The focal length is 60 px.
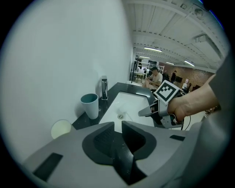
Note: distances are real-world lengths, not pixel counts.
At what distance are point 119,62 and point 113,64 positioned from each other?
0.295 m

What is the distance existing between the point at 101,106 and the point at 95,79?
0.220m

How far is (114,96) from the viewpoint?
58.2 cm

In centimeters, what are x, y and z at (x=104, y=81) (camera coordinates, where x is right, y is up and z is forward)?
(-10.1, 9.0, 41.9)

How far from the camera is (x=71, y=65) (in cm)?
19.3

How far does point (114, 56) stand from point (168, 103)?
0.742 m

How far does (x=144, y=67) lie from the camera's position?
14.908ft

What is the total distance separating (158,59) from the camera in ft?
13.724

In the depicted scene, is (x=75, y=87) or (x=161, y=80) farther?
(x=161, y=80)

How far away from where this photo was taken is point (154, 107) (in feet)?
0.723

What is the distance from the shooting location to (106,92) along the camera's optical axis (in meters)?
0.470

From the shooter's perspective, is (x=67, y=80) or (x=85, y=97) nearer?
(x=67, y=80)

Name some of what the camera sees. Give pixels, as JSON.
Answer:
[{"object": "sink", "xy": [129, 104]}]

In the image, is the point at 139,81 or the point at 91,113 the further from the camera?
the point at 139,81

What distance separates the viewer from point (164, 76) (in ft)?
6.287

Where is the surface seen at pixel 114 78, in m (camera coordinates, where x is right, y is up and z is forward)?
(-0.051, 0.228, 0.804)

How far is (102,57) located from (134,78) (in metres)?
4.570

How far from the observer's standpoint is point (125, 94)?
658 millimetres
